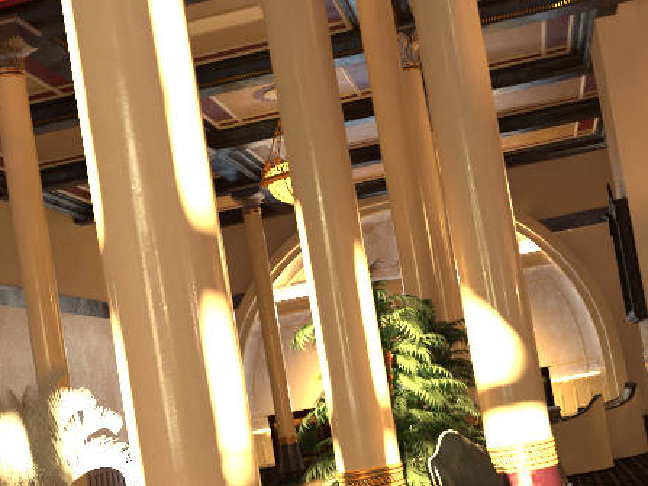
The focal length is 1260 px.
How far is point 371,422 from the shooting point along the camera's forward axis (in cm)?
676

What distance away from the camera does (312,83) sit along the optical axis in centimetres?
700

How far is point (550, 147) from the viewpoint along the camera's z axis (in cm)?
2785

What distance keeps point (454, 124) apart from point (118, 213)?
142 inches

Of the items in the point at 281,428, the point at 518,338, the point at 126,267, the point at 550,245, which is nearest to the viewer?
the point at 126,267

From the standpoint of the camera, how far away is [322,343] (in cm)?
688

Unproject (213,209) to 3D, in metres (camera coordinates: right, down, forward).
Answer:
(-0.31, -0.09, 3.62)

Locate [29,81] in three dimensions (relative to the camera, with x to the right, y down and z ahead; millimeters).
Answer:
(-3877, -2091, 16710)

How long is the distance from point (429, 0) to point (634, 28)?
36.8 ft

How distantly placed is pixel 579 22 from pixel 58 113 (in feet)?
24.7

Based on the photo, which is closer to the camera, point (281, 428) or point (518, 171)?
point (281, 428)

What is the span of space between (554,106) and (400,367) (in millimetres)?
17114

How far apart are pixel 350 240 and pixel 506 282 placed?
88 centimetres

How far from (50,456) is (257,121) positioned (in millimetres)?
9579

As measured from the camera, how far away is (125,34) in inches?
140

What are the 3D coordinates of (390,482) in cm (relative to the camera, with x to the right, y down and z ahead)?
(39, 130, 674)

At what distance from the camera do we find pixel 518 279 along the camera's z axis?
6756mm

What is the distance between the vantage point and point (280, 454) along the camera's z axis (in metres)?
26.0

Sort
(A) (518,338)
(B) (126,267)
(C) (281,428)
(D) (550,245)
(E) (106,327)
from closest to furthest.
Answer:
(B) (126,267), (A) (518,338), (C) (281,428), (E) (106,327), (D) (550,245)

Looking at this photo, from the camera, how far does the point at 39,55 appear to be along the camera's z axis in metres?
14.8

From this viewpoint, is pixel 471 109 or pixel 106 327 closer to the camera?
pixel 471 109

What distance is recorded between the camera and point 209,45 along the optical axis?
1658 centimetres
